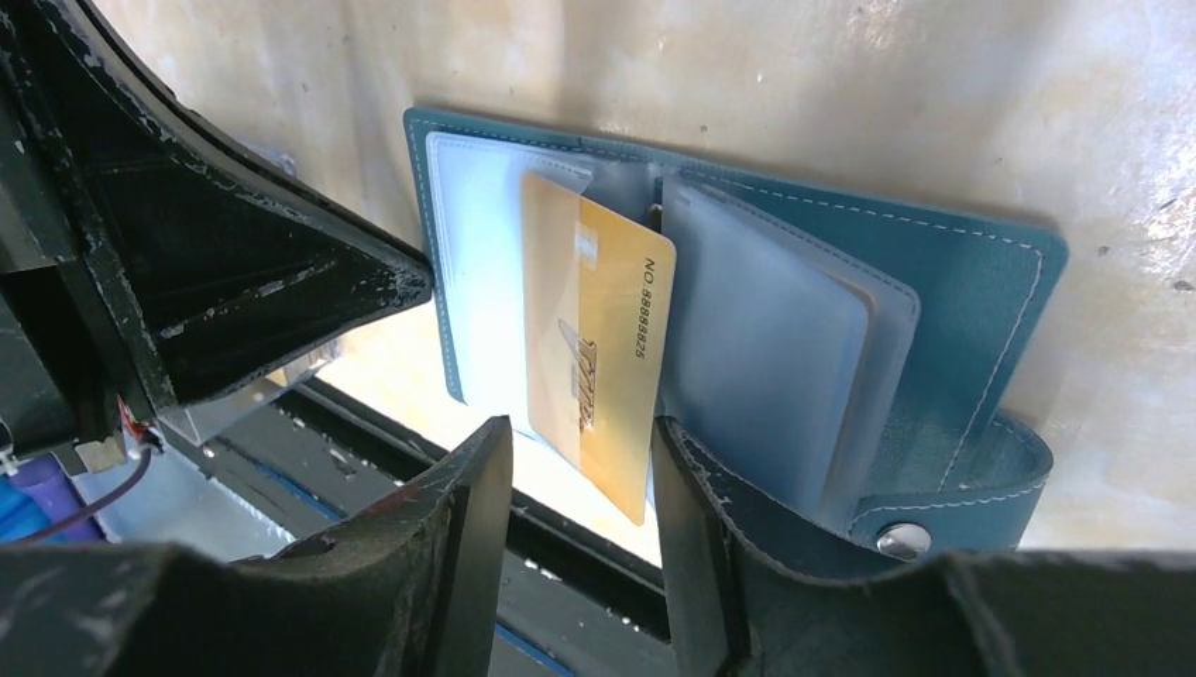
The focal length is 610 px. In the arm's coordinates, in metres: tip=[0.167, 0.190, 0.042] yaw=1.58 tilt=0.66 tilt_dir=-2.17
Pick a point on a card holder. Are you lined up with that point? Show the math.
Card holder: at (978, 264)
Where the gripper would land if lowered vertically: (612, 398)
Offset right in the picture ≈ 0.070 m
Offset up in the picture ≈ 0.049 m
Picture right, in the arm's axes = (cos(yaw), sin(yaw)) = (cos(1.58), sin(1.58)) = (-0.009, 1.000)
Picture up, in the arm's axes = (-sin(yaw), cos(yaw)) = (-1.000, -0.009)
Move = offset right × picture right + offset up × picture up = 0.070 × (-0.009, 1.000) + 0.049 × (-1.000, -0.009) = (-0.050, 0.070) m
Target = tip + move = (0.167, 0.190) + (-0.050, 0.070) = (0.117, 0.260) m
Length of the move = √((-0.050)² + 0.070²) = 0.086 m
Lined up (within 0.02 m)? 0.086 ≥ 0.02, so no
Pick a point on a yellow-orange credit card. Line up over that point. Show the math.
Yellow-orange credit card: at (600, 264)
Where the gripper would land if lowered vertically: (612, 398)
Offset right in the picture ≈ -0.005 m
Offset up in the picture ≈ 0.037 m
Picture right, in the arm's axes = (cos(yaw), sin(yaw)) = (cos(1.58), sin(1.58)) = (-0.009, 1.000)
Picture up, in the arm's axes = (-sin(yaw), cos(yaw)) = (-1.000, -0.009)
Move = offset right × picture right + offset up × picture up = -0.005 × (-0.009, 1.000) + 0.037 × (-1.000, -0.009) = (-0.037, -0.005) m
Target = tip + move = (0.167, 0.190) + (-0.037, -0.005) = (0.130, 0.185) m
Length of the move = √((-0.037)² + (-0.005)²) = 0.037 m
Lined up before moving (within 0.02 m)? 0.037 ≥ 0.02, so no
